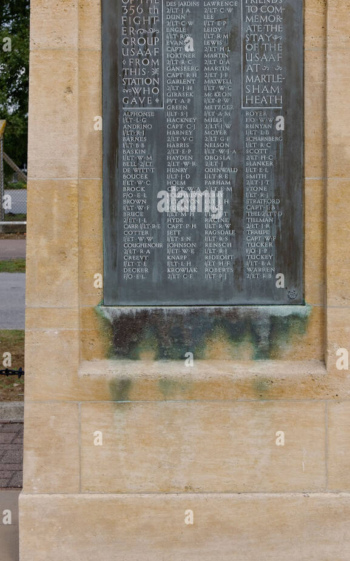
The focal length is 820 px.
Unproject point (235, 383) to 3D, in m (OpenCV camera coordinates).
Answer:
(0.34, 0.58, 4.64)

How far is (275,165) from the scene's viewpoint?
463 centimetres

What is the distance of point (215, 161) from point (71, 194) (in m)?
0.84

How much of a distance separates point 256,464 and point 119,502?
795 millimetres

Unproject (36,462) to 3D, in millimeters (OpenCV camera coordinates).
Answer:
(-781, 1028, 4704)

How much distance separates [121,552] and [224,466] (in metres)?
0.74

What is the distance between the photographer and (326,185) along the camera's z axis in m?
4.59

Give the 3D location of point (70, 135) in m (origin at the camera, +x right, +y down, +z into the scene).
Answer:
(-0.59, -0.82, 4.56)

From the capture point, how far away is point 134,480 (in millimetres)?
4684

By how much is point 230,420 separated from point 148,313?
0.76 metres

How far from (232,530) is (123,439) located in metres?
0.79

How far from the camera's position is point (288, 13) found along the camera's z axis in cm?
454

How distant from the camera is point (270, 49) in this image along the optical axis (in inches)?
180

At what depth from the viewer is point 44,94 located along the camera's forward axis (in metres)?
4.54

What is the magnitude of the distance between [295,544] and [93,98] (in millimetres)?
2759

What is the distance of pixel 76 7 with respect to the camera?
4.47 metres

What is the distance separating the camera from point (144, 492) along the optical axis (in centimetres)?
469

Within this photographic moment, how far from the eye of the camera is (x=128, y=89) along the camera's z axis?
460 cm
